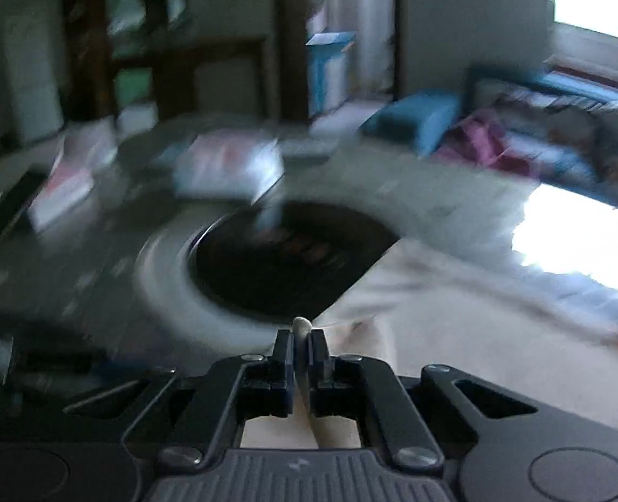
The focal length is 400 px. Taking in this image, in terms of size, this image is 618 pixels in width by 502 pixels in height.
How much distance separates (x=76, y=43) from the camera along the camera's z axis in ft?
11.96

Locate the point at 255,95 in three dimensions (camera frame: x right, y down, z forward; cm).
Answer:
(-36.2, -107.1, 259.9)

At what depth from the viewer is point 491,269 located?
38.5 cm

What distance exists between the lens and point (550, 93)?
152.2cm

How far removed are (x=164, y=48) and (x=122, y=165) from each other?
2170 millimetres

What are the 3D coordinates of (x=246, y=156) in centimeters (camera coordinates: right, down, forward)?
(-7.9, -12.1, 49.7)

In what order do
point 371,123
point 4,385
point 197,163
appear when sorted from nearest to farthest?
point 4,385
point 197,163
point 371,123

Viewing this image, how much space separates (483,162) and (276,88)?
64.04 inches

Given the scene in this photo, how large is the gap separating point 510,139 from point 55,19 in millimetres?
4971

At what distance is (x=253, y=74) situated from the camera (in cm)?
252.8

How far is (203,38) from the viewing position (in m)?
2.48

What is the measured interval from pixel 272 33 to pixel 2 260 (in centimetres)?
240.8

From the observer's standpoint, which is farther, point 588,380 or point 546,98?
point 546,98

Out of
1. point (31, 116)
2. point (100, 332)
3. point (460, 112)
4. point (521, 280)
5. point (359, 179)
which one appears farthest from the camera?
point (31, 116)

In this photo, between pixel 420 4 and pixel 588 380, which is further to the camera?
pixel 420 4

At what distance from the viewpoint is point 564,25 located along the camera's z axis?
182.0 centimetres

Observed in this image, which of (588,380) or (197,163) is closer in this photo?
(588,380)

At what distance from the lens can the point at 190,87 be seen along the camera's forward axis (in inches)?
109.75

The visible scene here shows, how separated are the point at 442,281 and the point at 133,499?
355 mm

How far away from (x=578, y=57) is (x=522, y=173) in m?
1.38

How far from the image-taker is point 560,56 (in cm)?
192.2

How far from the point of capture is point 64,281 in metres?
0.38

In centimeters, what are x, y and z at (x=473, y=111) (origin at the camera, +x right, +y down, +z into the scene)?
(77.7, -65.3, 169.7)
